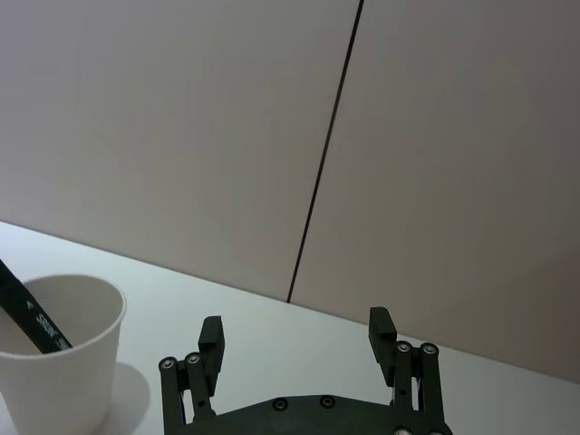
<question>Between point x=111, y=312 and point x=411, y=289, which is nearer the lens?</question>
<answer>Point x=111, y=312.</answer>
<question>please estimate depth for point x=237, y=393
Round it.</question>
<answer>14 inches.</answer>
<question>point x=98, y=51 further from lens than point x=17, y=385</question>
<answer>Yes.</answer>
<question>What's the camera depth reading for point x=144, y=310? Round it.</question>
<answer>17 inches.</answer>
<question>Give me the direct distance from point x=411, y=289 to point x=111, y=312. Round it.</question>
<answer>13 inches.</answer>
